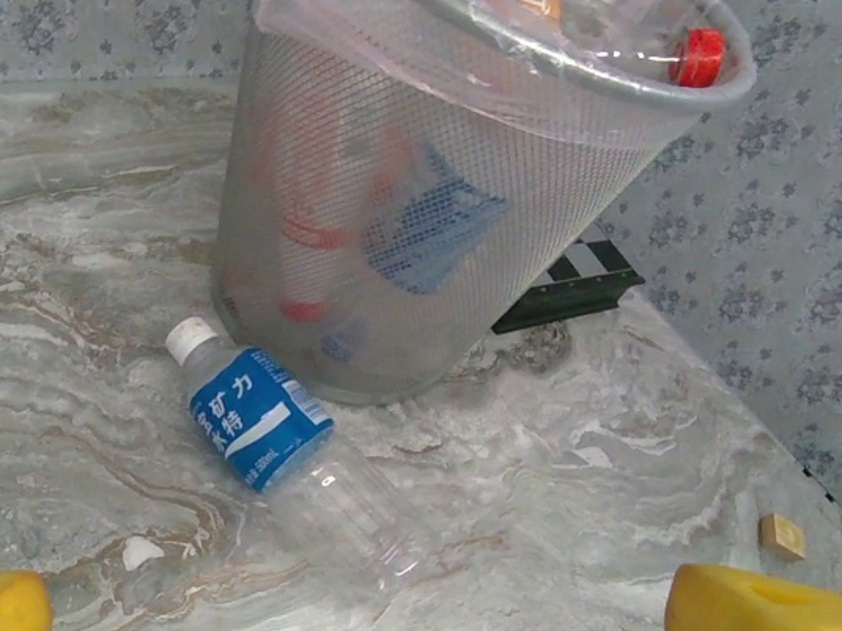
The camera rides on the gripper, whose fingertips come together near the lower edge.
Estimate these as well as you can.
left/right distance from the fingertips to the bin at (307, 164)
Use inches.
Approximately 0.9 inches to the left.

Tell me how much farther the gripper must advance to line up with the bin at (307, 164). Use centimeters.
About 24.9 centimeters along the axis.

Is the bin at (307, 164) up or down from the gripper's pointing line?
You'd move up.

